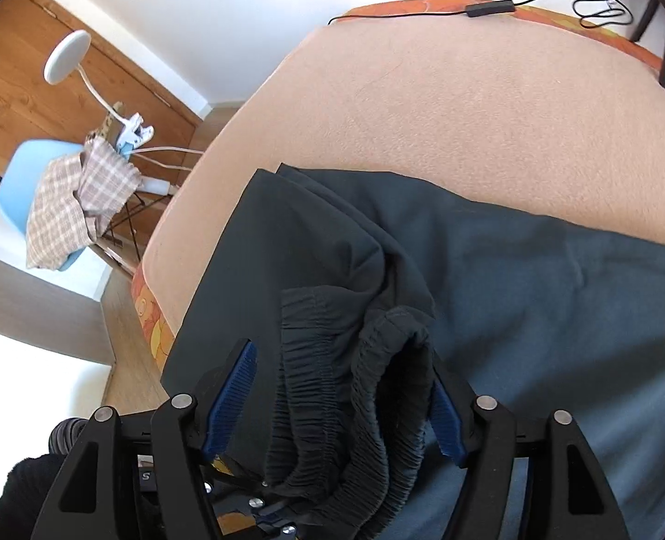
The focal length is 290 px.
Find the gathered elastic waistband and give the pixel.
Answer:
(352, 396)

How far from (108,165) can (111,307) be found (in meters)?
1.35

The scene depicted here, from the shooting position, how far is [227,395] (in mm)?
81

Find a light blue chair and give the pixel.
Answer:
(19, 184)

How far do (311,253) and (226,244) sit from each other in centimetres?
9.6

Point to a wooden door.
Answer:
(15, 64)

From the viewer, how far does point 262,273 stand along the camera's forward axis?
21.6 centimetres

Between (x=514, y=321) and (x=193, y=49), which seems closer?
(x=514, y=321)

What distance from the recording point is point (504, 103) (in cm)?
16.2

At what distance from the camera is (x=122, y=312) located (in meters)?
1.27

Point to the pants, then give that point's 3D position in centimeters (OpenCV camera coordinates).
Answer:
(491,267), at (8.7, -0.2, 13.9)

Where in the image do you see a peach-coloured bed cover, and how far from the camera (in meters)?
[468, 96], 0.178 meters

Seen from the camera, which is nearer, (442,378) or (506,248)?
(442,378)

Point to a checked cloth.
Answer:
(75,202)

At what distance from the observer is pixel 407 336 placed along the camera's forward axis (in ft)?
0.30

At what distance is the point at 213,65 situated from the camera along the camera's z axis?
33.37 inches

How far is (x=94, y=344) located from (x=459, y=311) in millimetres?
1807

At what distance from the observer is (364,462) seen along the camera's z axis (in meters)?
0.09

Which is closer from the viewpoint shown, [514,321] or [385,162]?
[514,321]

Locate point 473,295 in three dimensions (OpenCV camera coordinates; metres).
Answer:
(0.076, 0.013, 0.142)

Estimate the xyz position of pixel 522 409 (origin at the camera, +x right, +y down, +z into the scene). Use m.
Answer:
(0.098, 0.072, 0.111)

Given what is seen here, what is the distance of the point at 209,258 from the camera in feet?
0.86

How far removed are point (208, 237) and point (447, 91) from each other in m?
0.27
